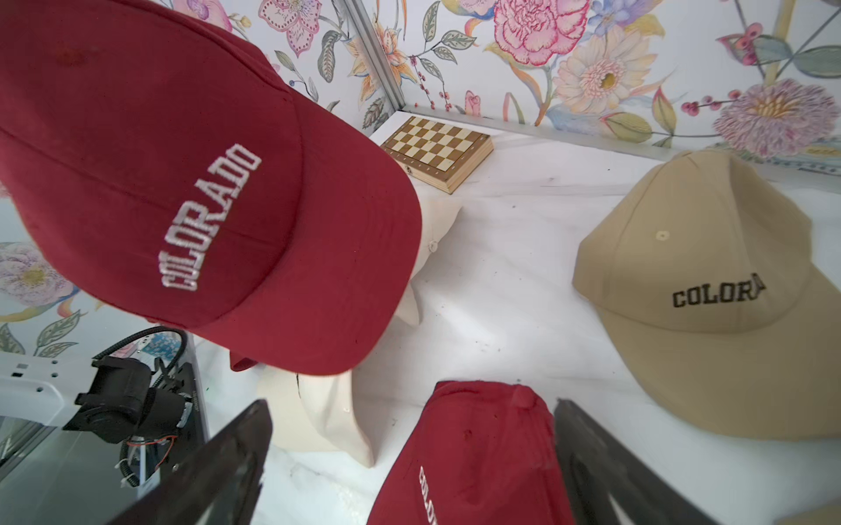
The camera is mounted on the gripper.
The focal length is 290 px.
Operator: Which image half, right or left, should the arm drop a lid in so it shares a side with the tan cap at [714, 299]?
1) right
2) left
Robot: 1)
Operator: To give the dark red cap at [127, 86] more sideways clearance from the tan cap at [714, 299], which way should the dark red cap at [127, 86] be slid in the image, left or right?
1) right
2) left
Robot: 2)
Operator: Under the rule 'ignore the tan cap at [714, 299] unless it is the nearer of it and the dark red cap at [127, 86] to the lens', is the tan cap at [714, 299] ignored?
1) no
2) yes
Robot: 2)
Operator: Sorting the dark red cap at [127, 86] and the tan cap at [714, 299] by pixel row counted from the top, largest first, which ends up first in the list: the tan cap at [714, 299] or the dark red cap at [127, 86]?
1) the tan cap
2) the dark red cap
Robot: 1)
